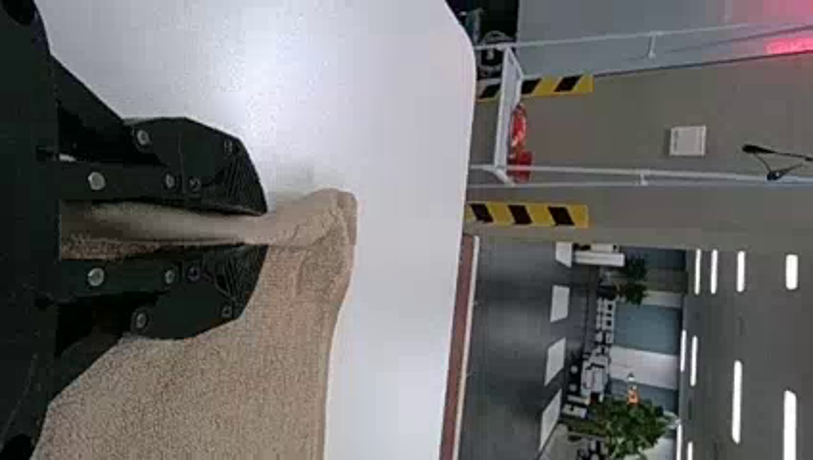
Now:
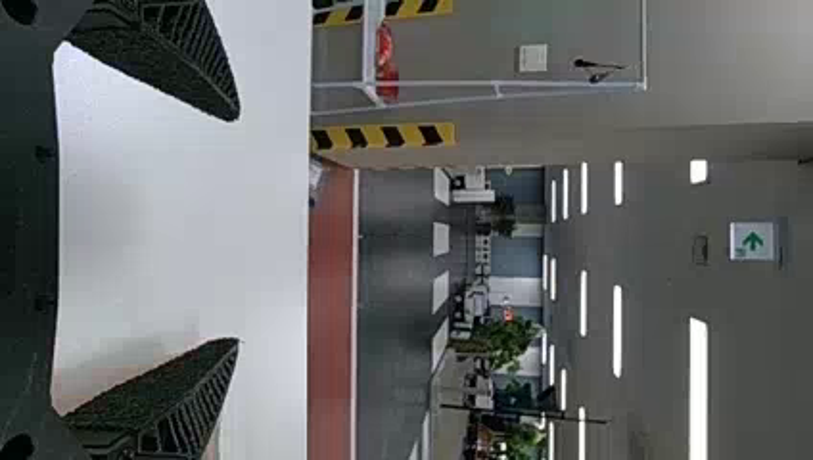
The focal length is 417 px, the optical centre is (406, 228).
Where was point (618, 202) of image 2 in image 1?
[791, 285]
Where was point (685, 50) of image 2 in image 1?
out of view
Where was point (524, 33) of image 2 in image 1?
[678, 116]
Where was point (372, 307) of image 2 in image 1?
[481, 376]
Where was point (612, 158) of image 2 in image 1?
[785, 251]
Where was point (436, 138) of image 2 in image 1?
[566, 221]
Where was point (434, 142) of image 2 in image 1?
[564, 224]
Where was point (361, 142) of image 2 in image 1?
[486, 218]
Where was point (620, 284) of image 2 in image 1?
[793, 391]
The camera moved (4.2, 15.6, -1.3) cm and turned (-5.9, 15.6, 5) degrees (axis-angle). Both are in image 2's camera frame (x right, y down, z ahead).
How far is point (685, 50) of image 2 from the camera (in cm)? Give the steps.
In image 1: out of view, so can't triangulate
Depth by eye ≈ 175.4 cm
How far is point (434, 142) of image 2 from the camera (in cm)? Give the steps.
In image 1: (564, 224)
Lens distortion: small
With the camera's turn undone = (564, 224) rotated by (5.9, -15.6, -5) degrees = (442, 174)
Shift in y = 174 - 142 = 32 px
Pixels from centre = 174 - 228 = -54 px
Depth = (focal length * move down - pixels from centre * move ahead) / shift = (417 * 15.6 - (-54) * (-1.3)) / 32 = (6505.2 - 70.2) / 32 = 6435 / 32 = 201.1 cm
